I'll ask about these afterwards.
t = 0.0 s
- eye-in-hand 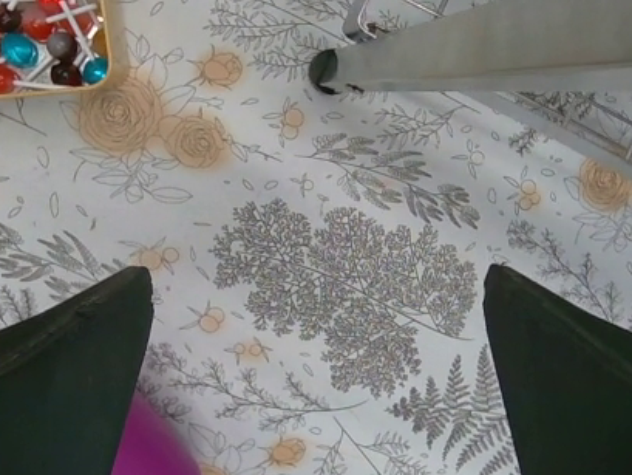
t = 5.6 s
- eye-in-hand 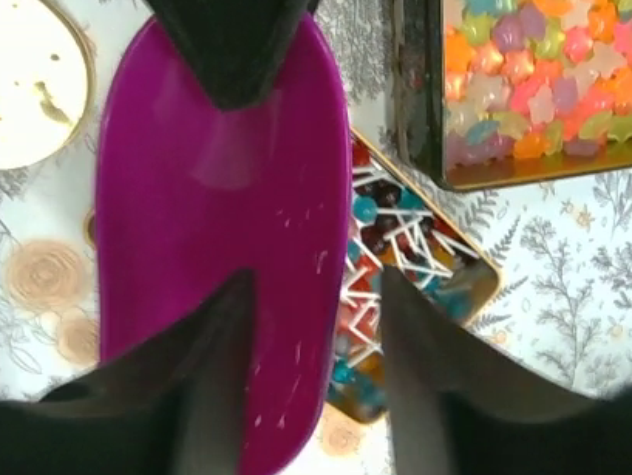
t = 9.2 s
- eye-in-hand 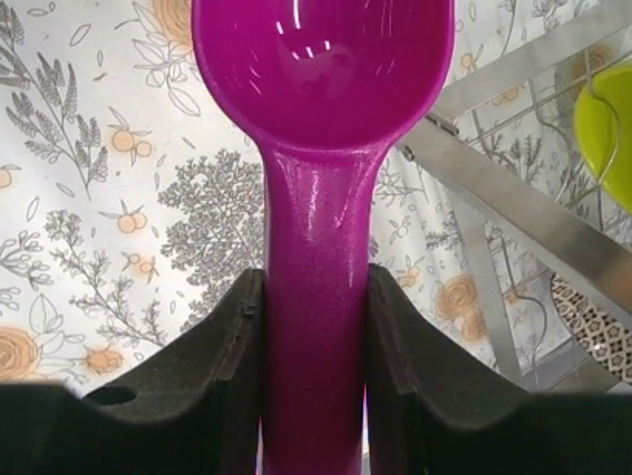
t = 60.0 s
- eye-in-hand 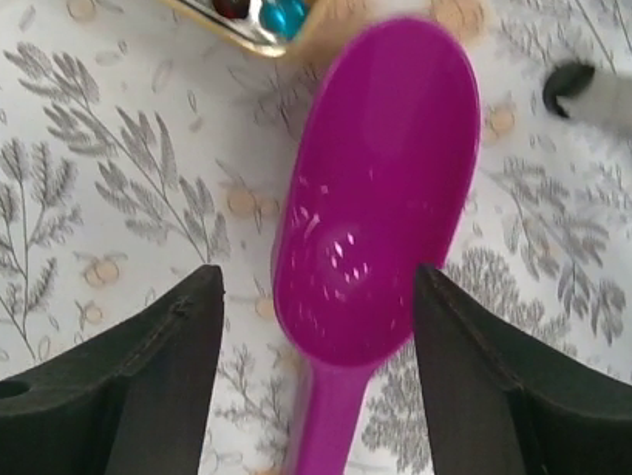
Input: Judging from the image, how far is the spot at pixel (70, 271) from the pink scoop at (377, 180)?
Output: Close to 127 mm.
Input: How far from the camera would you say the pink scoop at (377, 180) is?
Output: Approximately 201 mm.
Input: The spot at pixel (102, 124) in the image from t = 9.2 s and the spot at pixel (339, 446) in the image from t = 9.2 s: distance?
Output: approx 227 mm
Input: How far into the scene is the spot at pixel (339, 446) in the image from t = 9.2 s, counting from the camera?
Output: Roughly 127 mm.
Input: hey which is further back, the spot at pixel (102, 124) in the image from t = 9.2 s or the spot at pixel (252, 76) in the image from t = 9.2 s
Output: The farther one is the spot at pixel (102, 124) in the image from t = 9.2 s.
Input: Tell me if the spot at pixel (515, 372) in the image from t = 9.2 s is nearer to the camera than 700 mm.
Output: Yes
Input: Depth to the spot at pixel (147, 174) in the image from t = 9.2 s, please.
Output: About 320 mm from the camera.
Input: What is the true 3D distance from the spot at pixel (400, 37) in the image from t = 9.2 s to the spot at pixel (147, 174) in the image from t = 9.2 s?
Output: Roughly 224 mm in a straight line.
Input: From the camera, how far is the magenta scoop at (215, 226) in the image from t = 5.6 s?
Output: It's roughly 146 mm from the lens.
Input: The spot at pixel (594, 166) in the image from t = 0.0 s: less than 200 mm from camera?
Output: No
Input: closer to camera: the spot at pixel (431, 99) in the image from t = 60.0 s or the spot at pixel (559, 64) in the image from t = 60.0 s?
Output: The spot at pixel (431, 99) in the image from t = 60.0 s sits closer.
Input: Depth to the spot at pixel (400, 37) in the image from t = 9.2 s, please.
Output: I'd say 123 mm.
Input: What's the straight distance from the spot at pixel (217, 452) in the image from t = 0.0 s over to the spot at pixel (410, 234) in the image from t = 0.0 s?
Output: Approximately 167 mm.
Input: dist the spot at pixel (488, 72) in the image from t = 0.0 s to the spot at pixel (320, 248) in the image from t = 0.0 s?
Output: approx 193 mm
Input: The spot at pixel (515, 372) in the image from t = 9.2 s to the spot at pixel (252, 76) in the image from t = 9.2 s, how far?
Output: Best guess: 455 mm.
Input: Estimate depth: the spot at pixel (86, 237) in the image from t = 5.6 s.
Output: Around 311 mm.
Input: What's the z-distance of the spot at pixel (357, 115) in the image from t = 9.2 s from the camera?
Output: I'd estimate 123 mm.
